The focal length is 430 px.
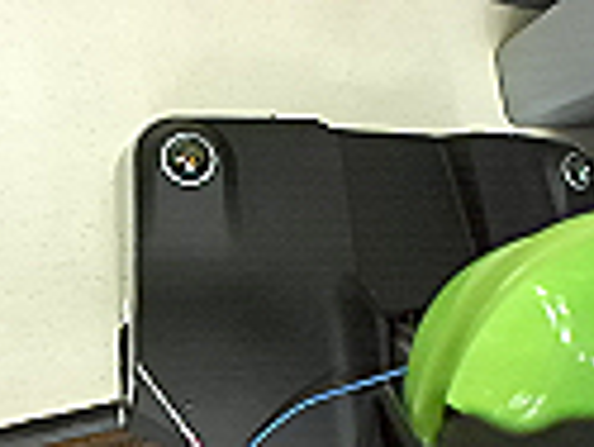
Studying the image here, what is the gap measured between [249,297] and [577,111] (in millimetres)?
808

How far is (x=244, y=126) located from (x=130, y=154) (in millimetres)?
121

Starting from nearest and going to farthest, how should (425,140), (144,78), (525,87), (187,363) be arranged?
1. (187,363)
2. (425,140)
3. (144,78)
4. (525,87)

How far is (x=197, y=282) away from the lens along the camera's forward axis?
430mm

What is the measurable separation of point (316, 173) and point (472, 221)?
22.5cm

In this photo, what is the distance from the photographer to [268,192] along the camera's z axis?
470mm

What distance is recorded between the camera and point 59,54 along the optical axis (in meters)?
0.712

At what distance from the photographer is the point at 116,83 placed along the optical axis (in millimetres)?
723

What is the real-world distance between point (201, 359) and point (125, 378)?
0.071m

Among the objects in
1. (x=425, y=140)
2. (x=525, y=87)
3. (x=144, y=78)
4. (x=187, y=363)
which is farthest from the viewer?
(x=525, y=87)

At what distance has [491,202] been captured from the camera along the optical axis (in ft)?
1.796

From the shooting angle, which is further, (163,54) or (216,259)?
(163,54)

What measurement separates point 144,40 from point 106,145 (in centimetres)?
19.3

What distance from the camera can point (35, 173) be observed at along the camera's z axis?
67.9 cm

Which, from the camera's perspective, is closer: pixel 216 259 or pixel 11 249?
pixel 216 259

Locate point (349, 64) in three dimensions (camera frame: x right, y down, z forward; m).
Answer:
(0.104, -0.316, 0.849)

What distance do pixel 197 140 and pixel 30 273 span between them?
15.37 inches

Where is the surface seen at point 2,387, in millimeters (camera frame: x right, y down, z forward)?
(-408, 229, 630)

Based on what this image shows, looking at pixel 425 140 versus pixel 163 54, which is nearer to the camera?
pixel 425 140

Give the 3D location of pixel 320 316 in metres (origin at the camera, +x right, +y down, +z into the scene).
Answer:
(0.025, 0.095, 0.440)

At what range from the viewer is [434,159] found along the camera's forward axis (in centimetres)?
59.0

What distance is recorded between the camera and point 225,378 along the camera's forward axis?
1.344 ft

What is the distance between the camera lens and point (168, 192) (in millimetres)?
442
